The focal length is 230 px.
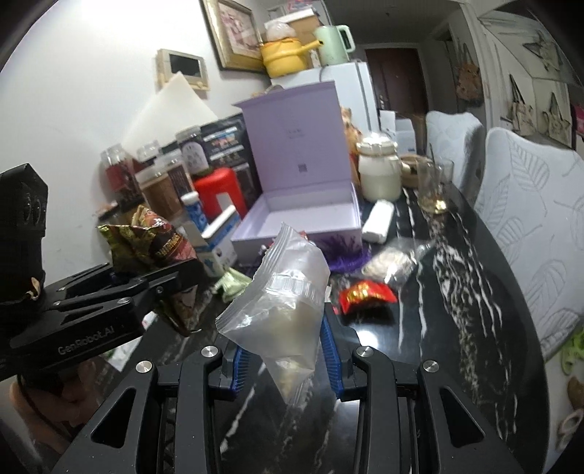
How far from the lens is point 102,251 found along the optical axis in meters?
0.377

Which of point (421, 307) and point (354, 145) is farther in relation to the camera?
point (354, 145)

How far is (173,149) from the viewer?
47.5cm

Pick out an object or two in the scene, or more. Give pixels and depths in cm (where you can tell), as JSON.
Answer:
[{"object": "purple tuft", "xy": [348, 264], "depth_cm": 33.7}, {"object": "big purple box", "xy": [303, 222], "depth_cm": 48.9}, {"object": "counter", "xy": [456, 292], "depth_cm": 24.1}, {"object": "clear zip bag", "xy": [288, 292]}, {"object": "small red packet", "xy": [365, 295], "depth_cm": 24.9}]

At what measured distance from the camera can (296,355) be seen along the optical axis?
9.8cm

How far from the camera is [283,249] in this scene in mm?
122

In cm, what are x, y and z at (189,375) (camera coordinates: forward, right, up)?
(6.5, -3.4, -4.4)

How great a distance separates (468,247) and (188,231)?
19.07 inches

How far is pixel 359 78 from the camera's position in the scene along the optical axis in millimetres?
824

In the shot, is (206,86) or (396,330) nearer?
(396,330)

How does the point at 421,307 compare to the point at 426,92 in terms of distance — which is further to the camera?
the point at 426,92

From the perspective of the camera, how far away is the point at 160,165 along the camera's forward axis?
0.324 metres

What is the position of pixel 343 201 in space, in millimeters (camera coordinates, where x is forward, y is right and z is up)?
(522, 134, 115)

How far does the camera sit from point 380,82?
8.890ft

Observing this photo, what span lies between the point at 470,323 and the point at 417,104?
13.166 ft

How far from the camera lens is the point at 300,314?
0.318 ft

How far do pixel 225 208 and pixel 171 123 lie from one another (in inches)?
13.75

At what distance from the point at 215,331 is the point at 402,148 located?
35.67 inches
